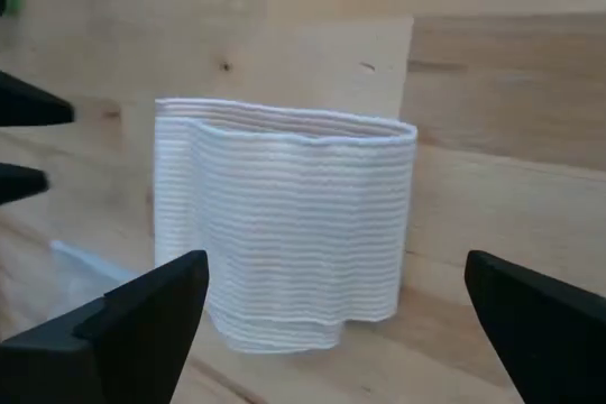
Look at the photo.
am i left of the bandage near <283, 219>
no

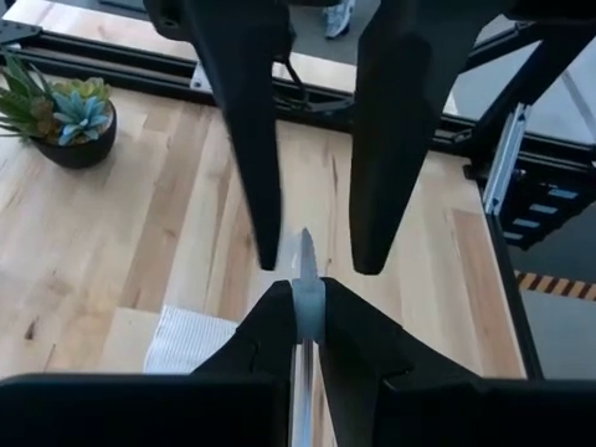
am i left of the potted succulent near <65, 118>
no

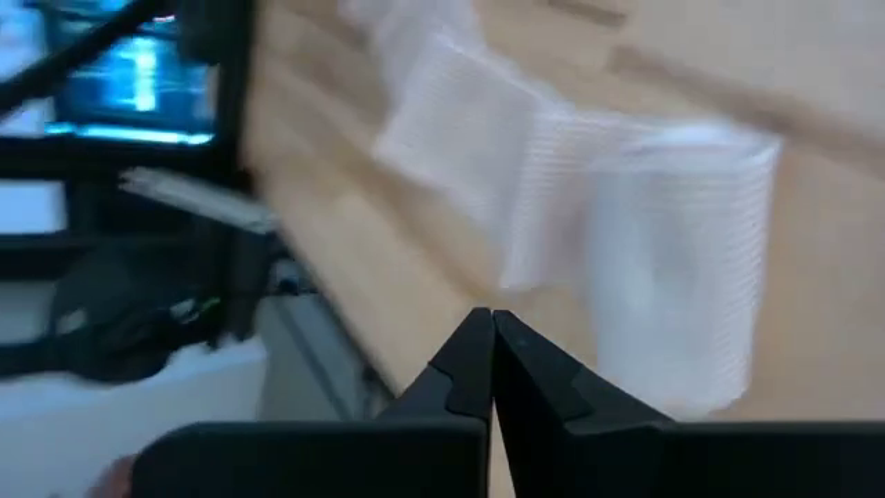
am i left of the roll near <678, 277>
yes

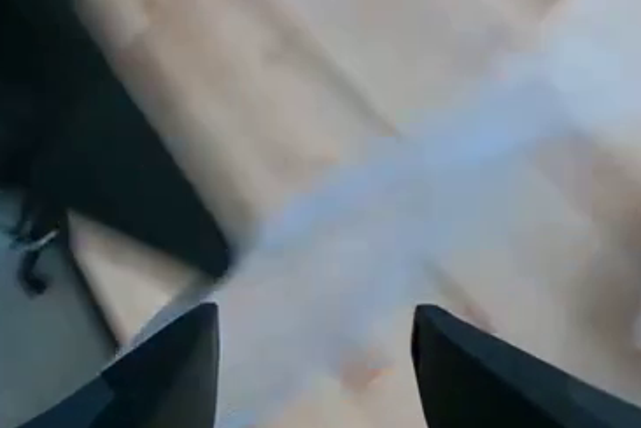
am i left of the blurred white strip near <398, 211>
yes

